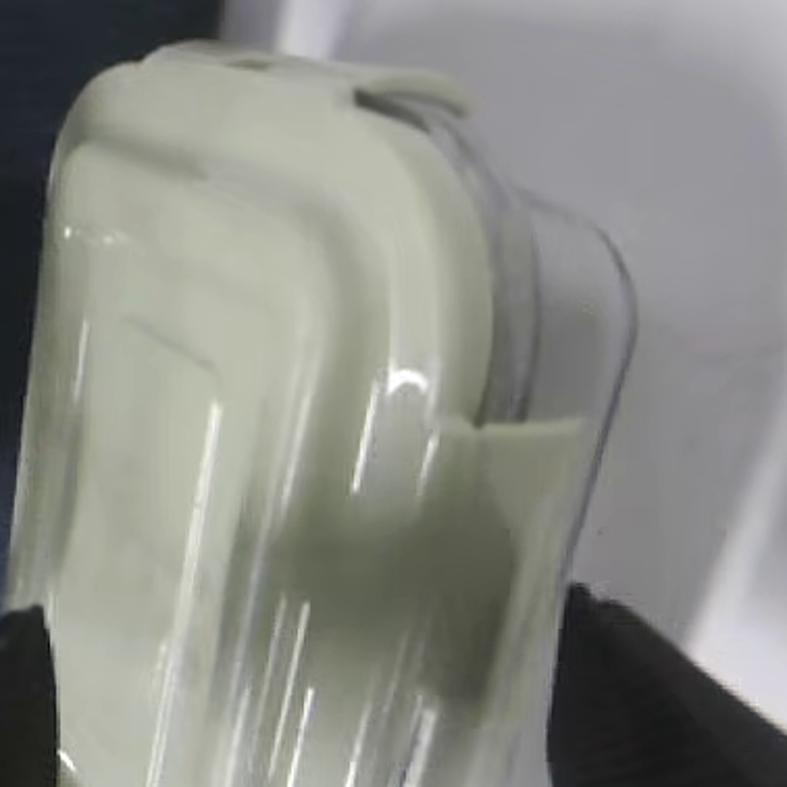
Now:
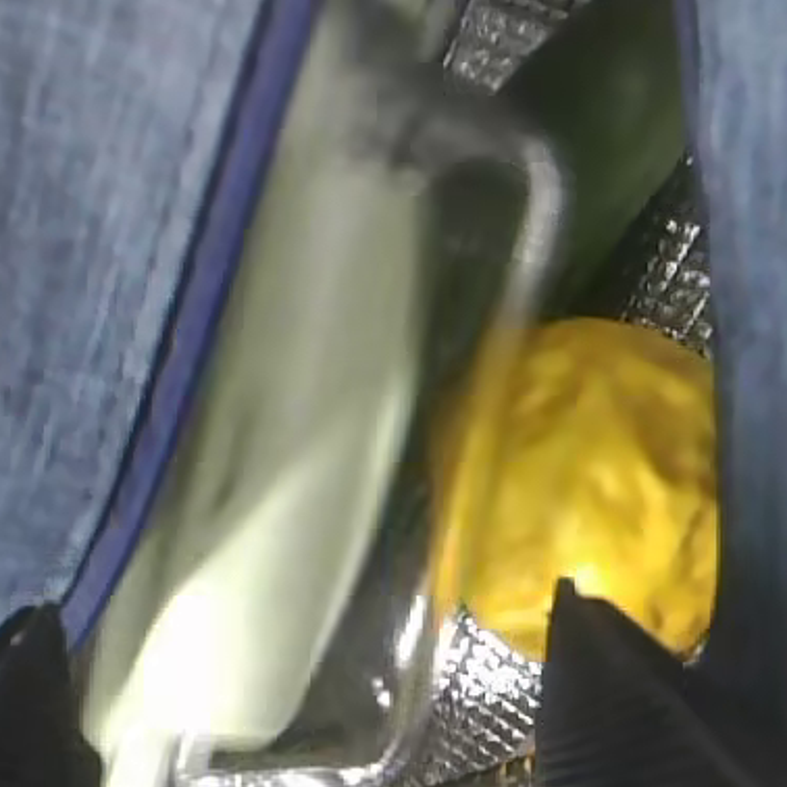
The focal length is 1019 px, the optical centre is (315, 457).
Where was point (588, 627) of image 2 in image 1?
on the gripper
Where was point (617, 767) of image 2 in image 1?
on the gripper
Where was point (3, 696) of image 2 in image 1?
on the gripper
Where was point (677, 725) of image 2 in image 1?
on the gripper
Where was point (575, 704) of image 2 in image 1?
on the gripper
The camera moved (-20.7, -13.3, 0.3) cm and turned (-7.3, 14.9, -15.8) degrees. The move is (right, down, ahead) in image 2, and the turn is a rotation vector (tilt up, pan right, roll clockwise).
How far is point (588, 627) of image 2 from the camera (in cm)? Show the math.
In image 1: it moves with the camera, so can't triangulate
Depth ≈ 10.8 cm
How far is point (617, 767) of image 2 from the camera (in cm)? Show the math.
In image 1: it moves with the camera, so can't triangulate
Depth ≈ 9.7 cm
